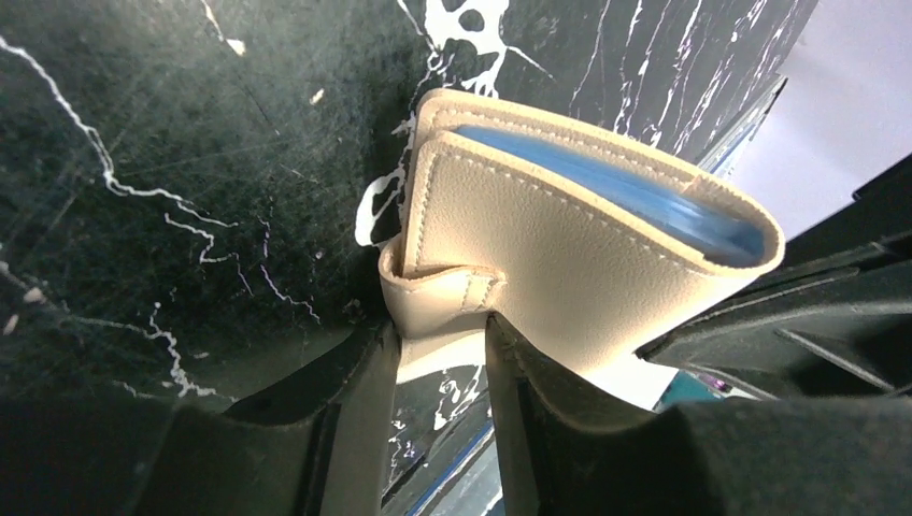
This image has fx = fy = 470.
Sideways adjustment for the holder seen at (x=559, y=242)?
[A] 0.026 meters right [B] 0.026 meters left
A
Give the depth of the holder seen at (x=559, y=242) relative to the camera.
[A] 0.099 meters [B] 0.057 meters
A
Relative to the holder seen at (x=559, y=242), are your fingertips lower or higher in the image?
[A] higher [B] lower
B
